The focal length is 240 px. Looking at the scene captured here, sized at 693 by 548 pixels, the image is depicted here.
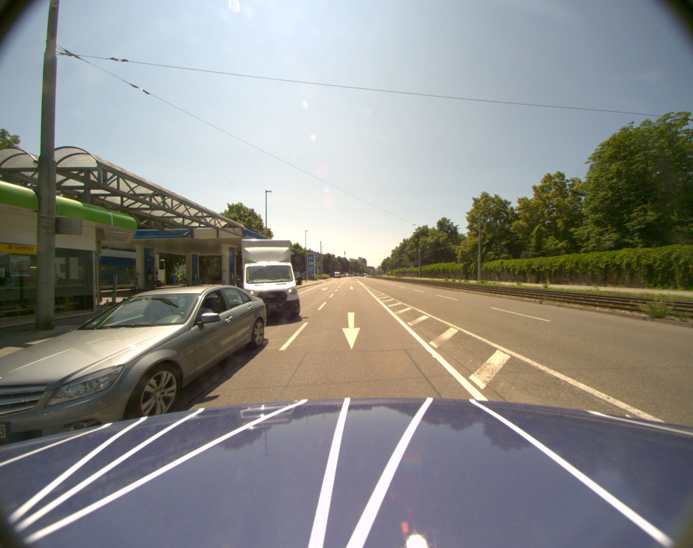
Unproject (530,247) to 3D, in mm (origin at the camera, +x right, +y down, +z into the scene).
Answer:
(27170, -4422, 36262)

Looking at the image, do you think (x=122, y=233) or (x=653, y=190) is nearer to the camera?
(x=122, y=233)

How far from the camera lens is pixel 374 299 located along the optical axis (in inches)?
604

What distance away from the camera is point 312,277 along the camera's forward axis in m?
66.9

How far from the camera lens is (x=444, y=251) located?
65052 mm

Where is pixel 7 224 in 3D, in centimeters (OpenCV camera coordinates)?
(-973, -150, 696)

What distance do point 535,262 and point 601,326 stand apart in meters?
24.7

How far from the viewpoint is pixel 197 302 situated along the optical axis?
12.5 feet

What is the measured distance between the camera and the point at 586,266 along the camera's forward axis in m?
21.7

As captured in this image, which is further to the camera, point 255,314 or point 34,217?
point 34,217

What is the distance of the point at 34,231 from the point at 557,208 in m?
46.3

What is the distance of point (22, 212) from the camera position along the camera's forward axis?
644 centimetres

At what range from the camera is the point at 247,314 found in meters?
5.04

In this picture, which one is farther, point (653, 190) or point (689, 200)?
point (653, 190)

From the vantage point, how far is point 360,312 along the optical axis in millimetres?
10584

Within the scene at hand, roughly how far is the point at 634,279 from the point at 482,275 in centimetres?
2039

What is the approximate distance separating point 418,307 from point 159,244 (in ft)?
84.4

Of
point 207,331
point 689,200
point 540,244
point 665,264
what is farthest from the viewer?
point 540,244

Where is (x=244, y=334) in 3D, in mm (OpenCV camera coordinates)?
(-2024, 1121, 4762)

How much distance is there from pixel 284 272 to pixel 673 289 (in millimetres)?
24959

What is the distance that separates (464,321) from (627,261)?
67.0ft

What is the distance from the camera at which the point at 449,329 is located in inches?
274

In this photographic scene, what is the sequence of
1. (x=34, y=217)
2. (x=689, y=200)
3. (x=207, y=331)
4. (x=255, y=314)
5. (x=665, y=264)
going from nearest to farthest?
(x=207, y=331) → (x=255, y=314) → (x=34, y=217) → (x=665, y=264) → (x=689, y=200)
